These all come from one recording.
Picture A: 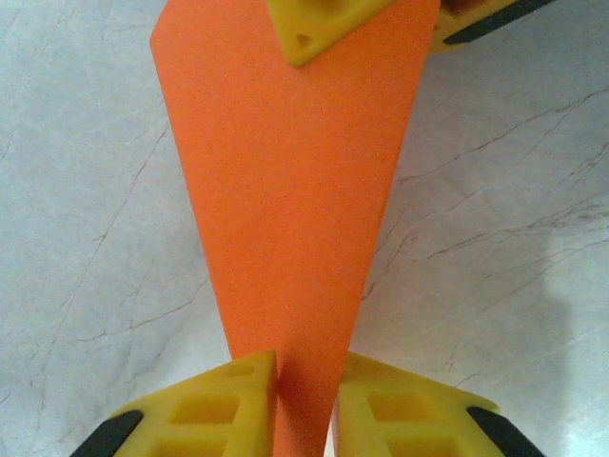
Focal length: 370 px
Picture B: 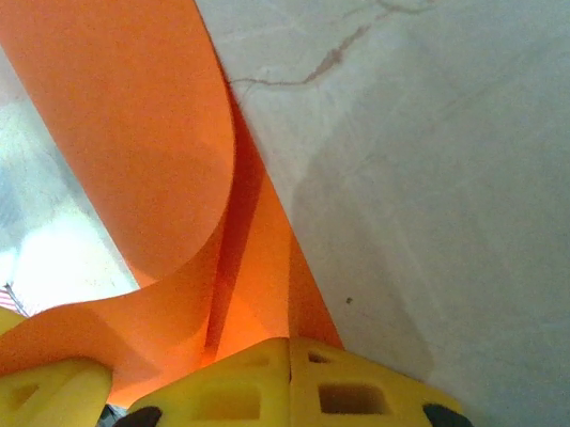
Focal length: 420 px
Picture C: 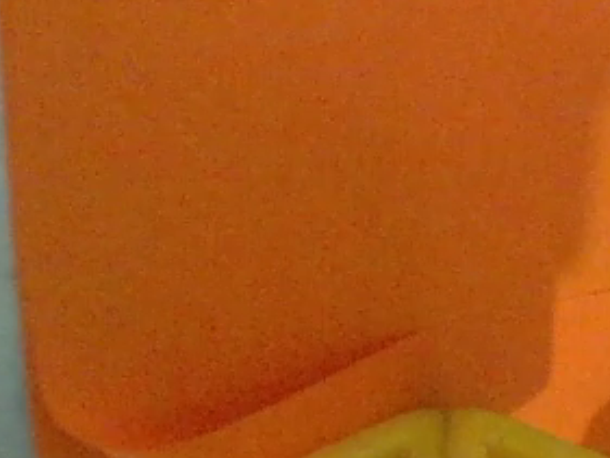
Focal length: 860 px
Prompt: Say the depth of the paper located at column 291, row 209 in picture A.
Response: 3.8 inches from the camera.

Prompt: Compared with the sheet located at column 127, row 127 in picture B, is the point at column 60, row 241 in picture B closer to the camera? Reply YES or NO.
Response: NO.

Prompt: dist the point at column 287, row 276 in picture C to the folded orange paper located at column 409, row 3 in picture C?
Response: I'd say 1.0 inches.

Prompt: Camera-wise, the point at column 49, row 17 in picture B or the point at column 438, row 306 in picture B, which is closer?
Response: That's the point at column 438, row 306 in picture B.

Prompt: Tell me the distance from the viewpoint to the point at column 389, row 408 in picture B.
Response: It's about 2.5 inches away.

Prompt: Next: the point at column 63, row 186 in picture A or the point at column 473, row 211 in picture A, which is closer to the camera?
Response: That would be the point at column 473, row 211 in picture A.

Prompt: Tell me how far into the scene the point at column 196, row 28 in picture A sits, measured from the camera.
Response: Close to 5.0 inches.

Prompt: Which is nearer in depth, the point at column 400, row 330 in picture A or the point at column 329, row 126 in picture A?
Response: The point at column 329, row 126 in picture A is nearer the lens.

